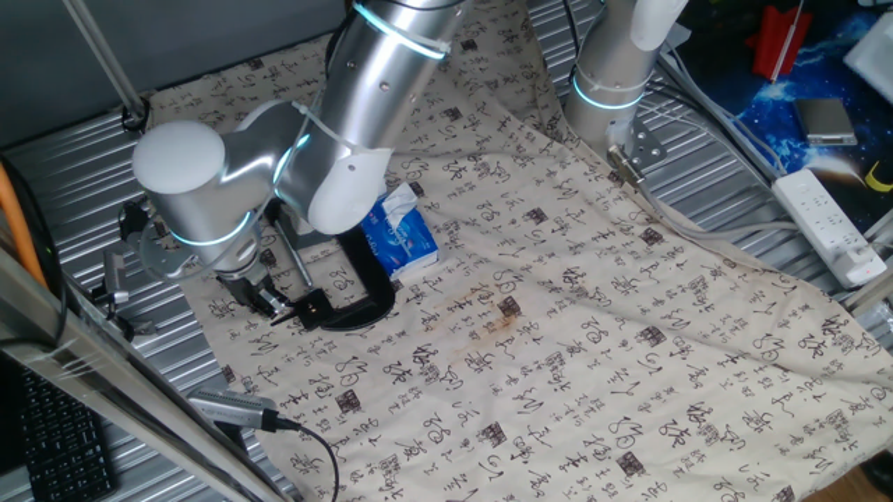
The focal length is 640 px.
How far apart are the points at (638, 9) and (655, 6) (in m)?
0.023
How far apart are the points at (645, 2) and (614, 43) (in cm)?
10.3
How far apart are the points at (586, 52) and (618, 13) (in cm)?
11.2
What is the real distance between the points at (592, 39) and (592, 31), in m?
0.014
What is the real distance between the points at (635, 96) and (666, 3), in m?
0.210
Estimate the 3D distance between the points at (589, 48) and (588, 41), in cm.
1.3
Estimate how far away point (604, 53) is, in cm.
101.1
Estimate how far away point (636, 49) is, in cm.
98.1
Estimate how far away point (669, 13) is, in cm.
92.8
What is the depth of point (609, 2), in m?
0.942
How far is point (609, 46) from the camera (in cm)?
99.7
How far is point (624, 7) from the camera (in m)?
0.921
